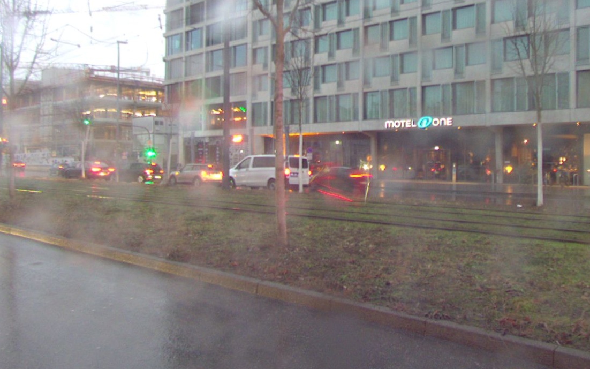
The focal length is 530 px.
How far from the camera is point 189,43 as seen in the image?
2618 inches

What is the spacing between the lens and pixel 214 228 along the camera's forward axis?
34.7 ft

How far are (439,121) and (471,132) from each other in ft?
9.55

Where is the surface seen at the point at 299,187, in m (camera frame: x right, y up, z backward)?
(0.22, -0.10, -22.49)

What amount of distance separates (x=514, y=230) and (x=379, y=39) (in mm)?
36968

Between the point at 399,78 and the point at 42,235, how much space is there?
36933mm

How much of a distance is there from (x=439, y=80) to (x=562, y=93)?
361 inches

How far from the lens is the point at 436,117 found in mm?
41073

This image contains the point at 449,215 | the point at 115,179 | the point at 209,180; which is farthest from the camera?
the point at 115,179

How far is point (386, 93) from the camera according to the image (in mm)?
43952

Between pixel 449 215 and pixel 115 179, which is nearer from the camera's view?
pixel 449 215

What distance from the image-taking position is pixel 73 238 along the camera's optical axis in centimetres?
891

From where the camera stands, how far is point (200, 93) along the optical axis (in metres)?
65.1

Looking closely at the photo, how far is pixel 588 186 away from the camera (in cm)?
3534

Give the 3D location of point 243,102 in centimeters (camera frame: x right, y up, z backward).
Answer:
(-562, 894, -5921)

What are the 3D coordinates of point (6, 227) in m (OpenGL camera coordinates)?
(-5.54, -0.79, -10.60)

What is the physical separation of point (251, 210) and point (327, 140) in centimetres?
3773

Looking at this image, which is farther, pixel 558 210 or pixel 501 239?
pixel 558 210

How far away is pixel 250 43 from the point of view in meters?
55.3

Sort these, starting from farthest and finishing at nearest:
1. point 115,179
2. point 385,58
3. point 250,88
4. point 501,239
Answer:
point 250,88 → point 385,58 → point 115,179 → point 501,239

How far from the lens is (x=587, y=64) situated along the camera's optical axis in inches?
1301

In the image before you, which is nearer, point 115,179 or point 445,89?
point 115,179

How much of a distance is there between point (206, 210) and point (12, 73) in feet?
20.7
